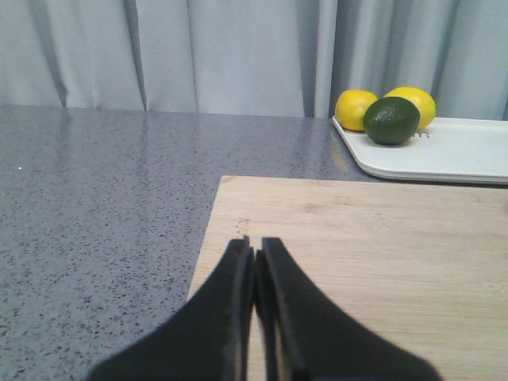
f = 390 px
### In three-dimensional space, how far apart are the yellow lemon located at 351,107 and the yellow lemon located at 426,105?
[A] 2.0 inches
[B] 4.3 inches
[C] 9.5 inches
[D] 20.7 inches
[B]

